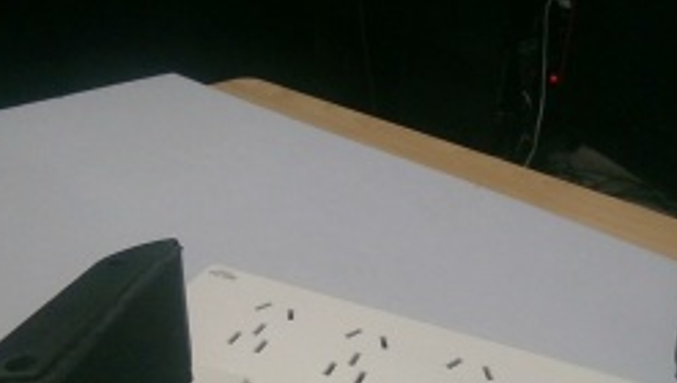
What depth does the camera see the surface at (522, 88) at? Answer in centimetres. Format: JSON
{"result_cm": 204.7}
How far back from the lens is the surface at (67, 113)? Answer in centimetres. Format: JSON
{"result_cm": 56.7}
The surface at (516, 244) or the surface at (557, 192): which one is nearer the camera? Format: JSON
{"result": "surface at (516, 244)"}
